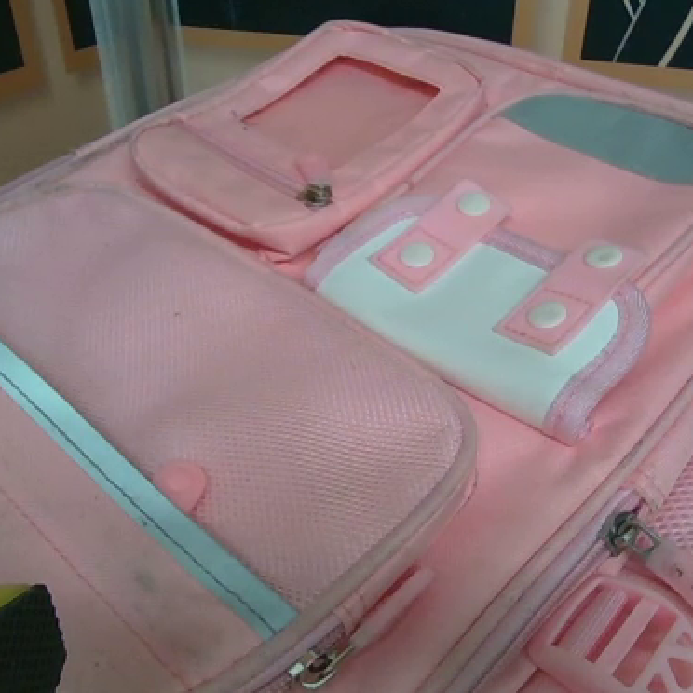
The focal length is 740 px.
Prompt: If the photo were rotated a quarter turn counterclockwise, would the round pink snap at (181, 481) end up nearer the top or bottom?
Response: bottom

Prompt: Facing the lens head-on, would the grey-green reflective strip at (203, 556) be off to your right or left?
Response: right

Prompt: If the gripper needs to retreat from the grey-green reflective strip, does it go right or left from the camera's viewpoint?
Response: right

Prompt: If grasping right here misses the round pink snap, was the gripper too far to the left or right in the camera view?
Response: right

